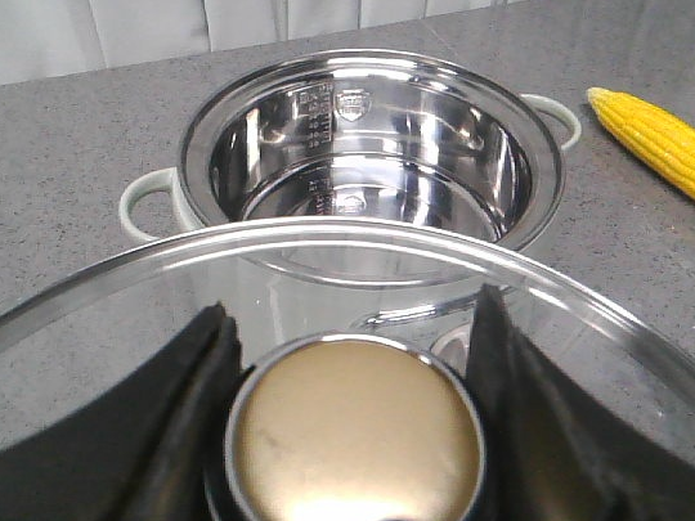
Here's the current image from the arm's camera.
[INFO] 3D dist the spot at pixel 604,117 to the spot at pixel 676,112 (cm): 11
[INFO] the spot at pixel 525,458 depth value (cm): 9
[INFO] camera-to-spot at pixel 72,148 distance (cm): 60
